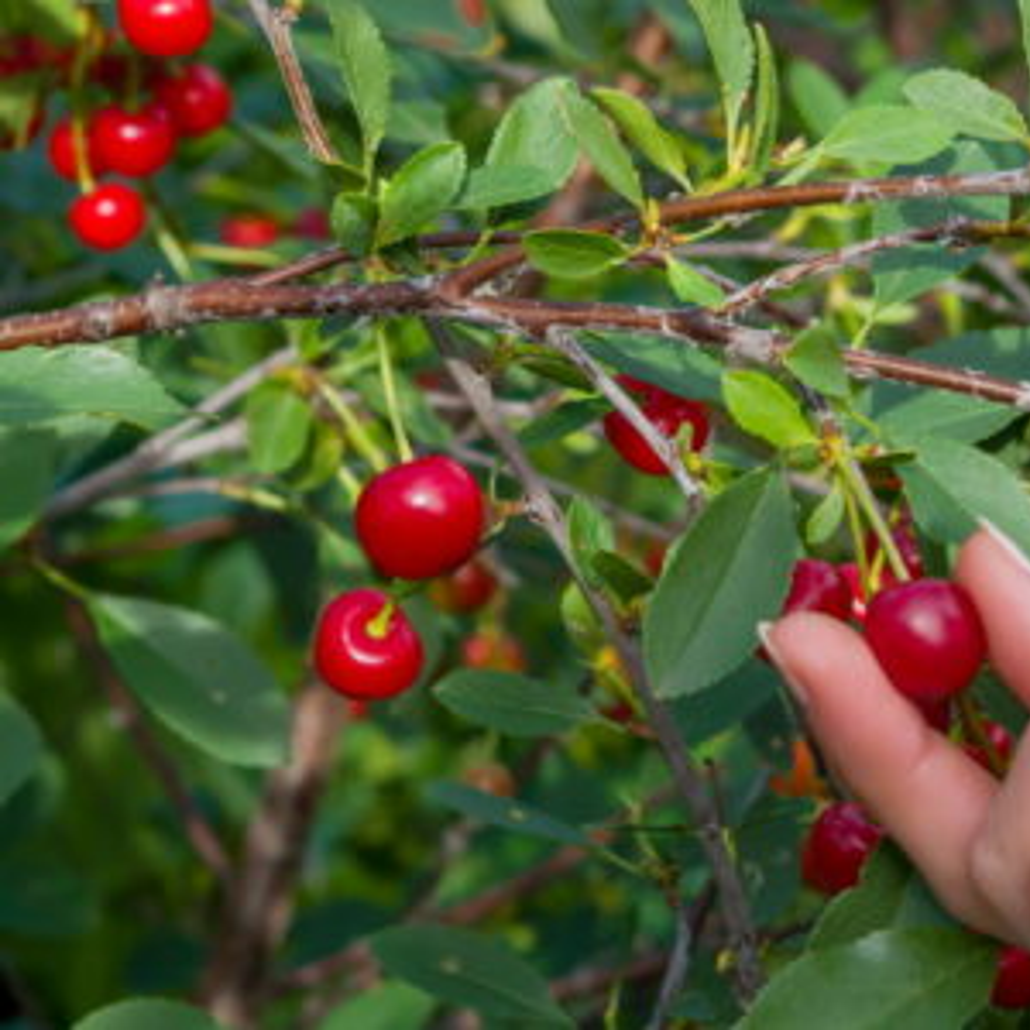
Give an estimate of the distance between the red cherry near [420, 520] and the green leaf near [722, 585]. 71 mm
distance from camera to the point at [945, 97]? 464 mm
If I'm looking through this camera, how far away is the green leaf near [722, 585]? 450 mm
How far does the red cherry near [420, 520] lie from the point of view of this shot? 501 mm
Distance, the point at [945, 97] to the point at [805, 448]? 53 mm
